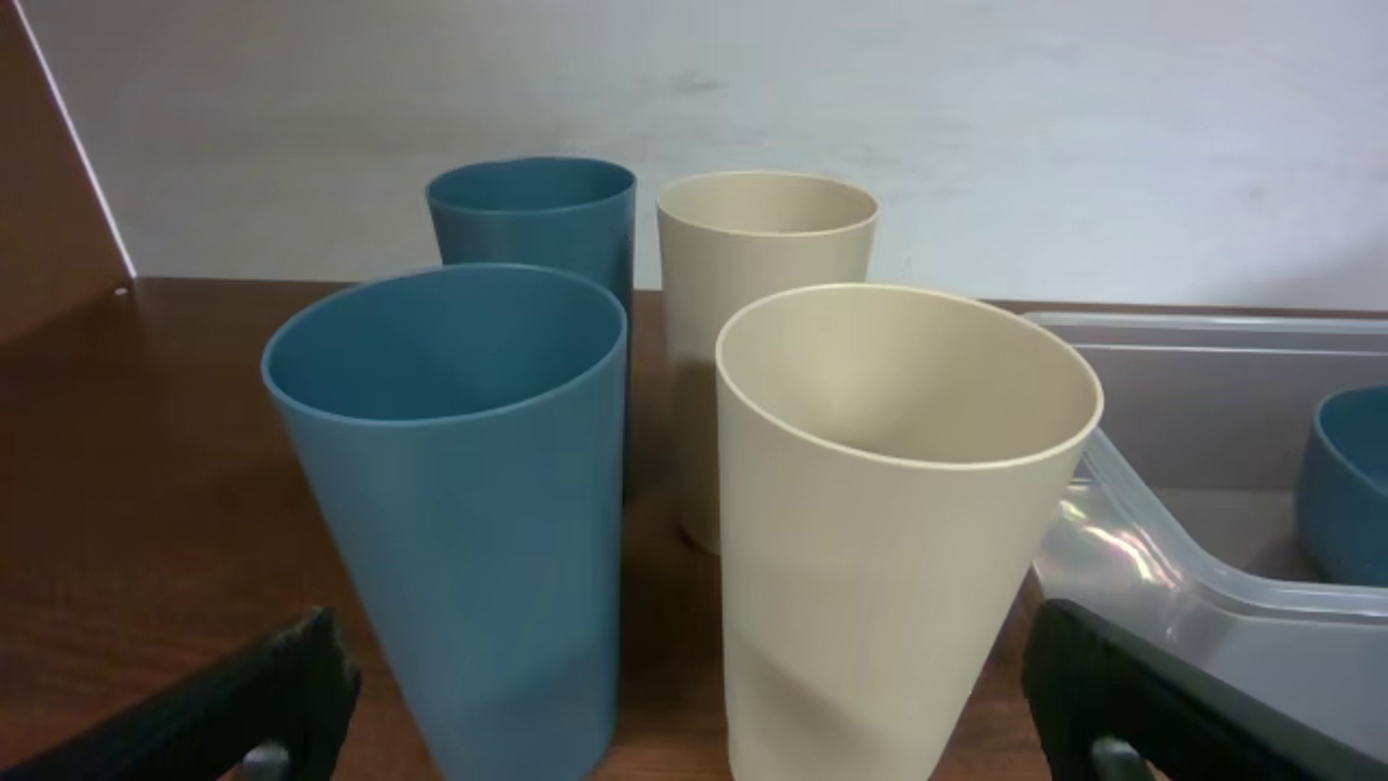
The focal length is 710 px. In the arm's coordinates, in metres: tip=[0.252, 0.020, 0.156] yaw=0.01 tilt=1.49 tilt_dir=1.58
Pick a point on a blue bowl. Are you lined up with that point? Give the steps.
Blue bowl: pixel (1341, 489)
Spot straight below the gripper: below the picture
Error right in the picture: about 0.277 m
Error up in the picture: about 0.170 m
Picture right, in the arm's axes = (cos(yaw), sin(yaw)) = (cos(0.01), sin(0.01)) = (1.000, 0.010)
Picture up, in the arm's axes = (-sin(yaw), cos(yaw)) = (-0.010, 1.000)
Move = error right * picture right + error up * picture up = 0.277 * (1.000, 0.010) + 0.170 * (-0.010, 1.000) = (0.275, 0.173) m
New position = tip + move = (0.252, 0.020) + (0.275, 0.173) = (0.527, 0.193) m
Distance to move = sqrt(0.275^2 + 0.173^2) = 0.325 m
Lined up (within 0.02 m)? 0.325 >= 0.02, so no
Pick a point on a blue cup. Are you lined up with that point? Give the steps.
Blue cup: pixel (445, 372)
Spot straight below the gripper: below the picture
Error right in the picture: about -0.081 m
Error up in the picture: about 0.136 m
Picture right, in the arm's axes = (cos(yaw), sin(yaw)) = (cos(0.01), sin(0.01)) = (1.000, 0.010)
Picture up, in the arm's axes = (-sin(yaw), cos(yaw)) = (-0.010, 1.000)
Move = error right * picture right + error up * picture up = -0.081 * (1.000, 0.010) + 0.136 * (-0.010, 1.000) = (-0.082, 0.135) m
New position = tip + move = (0.252, 0.020) + (-0.082, 0.135) = (0.170, 0.155) m
Distance to move = sqrt((-0.082)^2 + 0.135^2) = 0.158 m
Lined up (within 0.02 m)? 0.158 >= 0.02, so no
